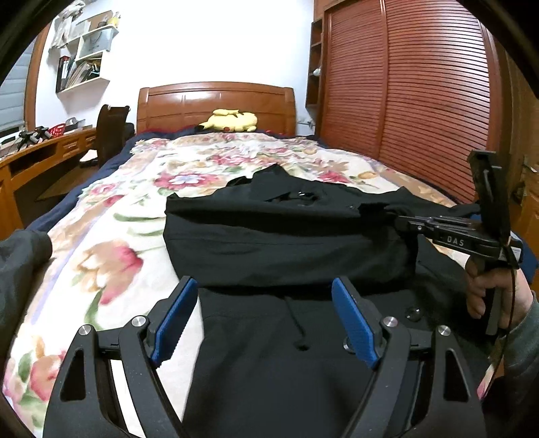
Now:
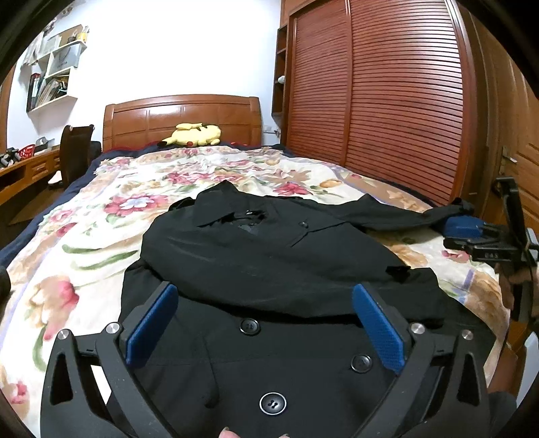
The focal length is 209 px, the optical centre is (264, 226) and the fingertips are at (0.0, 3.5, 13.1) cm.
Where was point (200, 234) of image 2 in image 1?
[260, 209]
